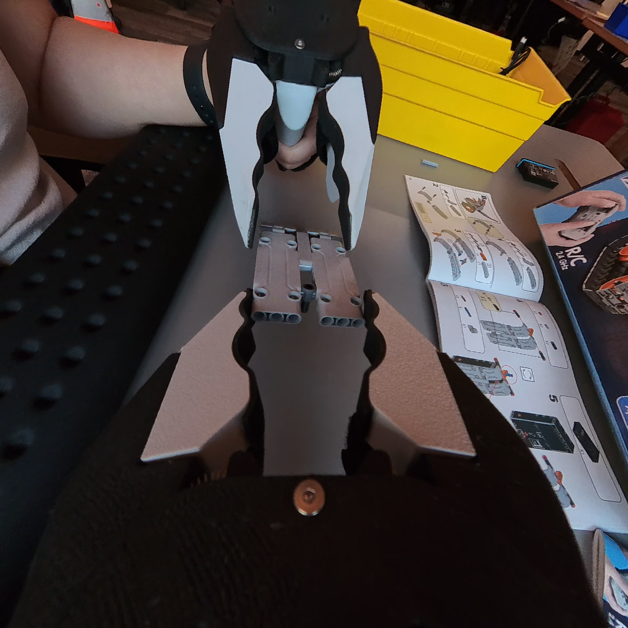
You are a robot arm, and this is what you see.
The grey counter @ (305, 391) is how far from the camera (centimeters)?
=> around 18.1 centimeters
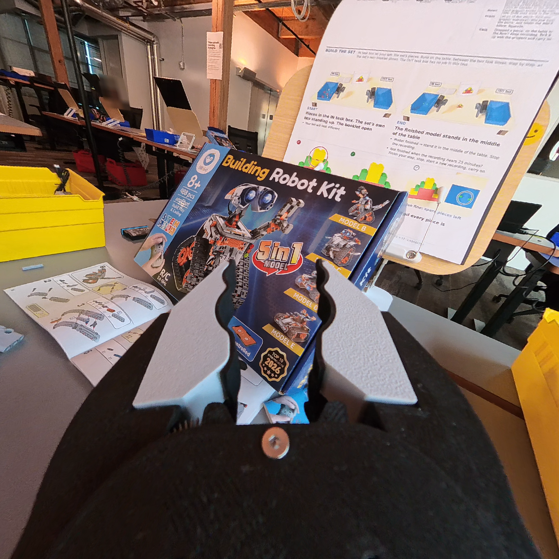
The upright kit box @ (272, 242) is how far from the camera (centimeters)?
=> around 26.5 centimeters
